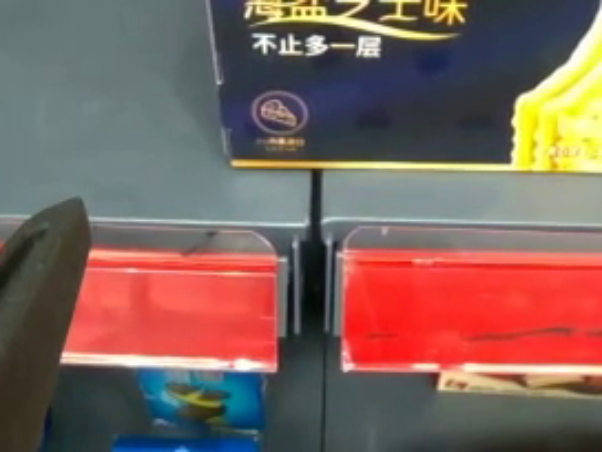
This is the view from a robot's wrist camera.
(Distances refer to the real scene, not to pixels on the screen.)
- So how far is point <175, 200> from point <401, 275>?
- 73 millimetres.
- So how far is point <527, 317> from point <308, 34>?
- 104 millimetres.
- So how far is point <45, 125> from point <472, 357>?
- 162 millimetres.
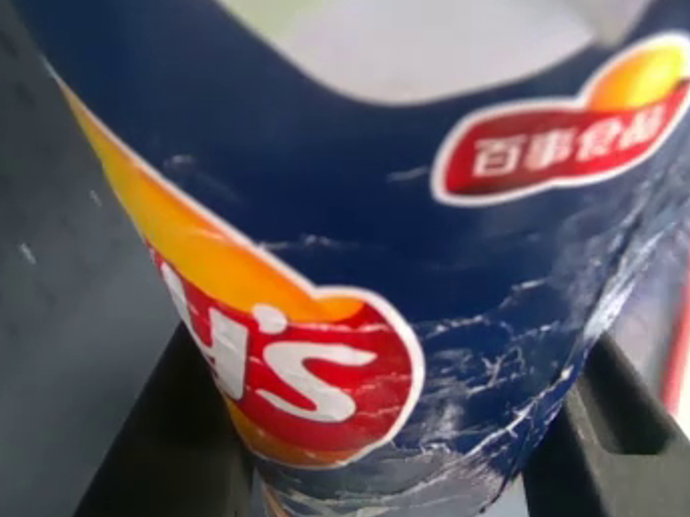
- So how far is point <67, 331> from point <634, 473>?
- 321 millimetres.
- So how far is point <61, 217> from point <3, 481>?
- 127 millimetres.
- So how far is point <119, 355> from point <5, 293>?
- 65 millimetres.
